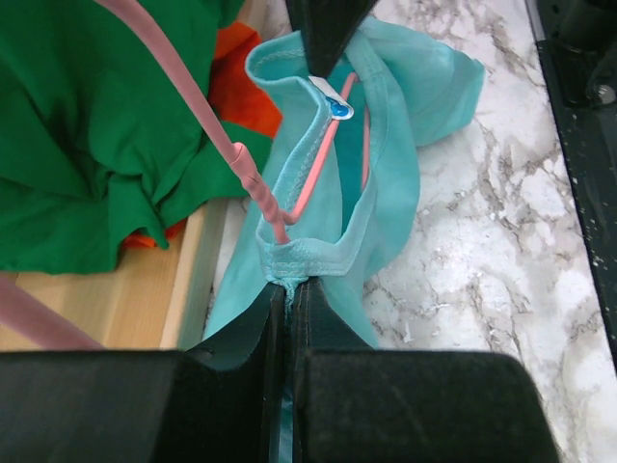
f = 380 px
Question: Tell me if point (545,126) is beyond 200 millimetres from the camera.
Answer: Yes

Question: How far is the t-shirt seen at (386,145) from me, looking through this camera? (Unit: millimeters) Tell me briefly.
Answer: The distance from the camera to the t-shirt seen at (386,145) is 250 millimetres.

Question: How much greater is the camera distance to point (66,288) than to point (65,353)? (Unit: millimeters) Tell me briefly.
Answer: Point (66,288) is farther from the camera than point (65,353) by 365 millimetres.

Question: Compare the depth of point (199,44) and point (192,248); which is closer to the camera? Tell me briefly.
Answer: Out of point (199,44) and point (192,248), closest to the camera is point (199,44).

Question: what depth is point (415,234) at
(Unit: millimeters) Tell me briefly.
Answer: From where the picture was taken, point (415,234) is about 391 millimetres away.

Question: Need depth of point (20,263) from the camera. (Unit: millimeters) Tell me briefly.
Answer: Relative to the camera, point (20,263) sits at a depth of 374 millimetres.

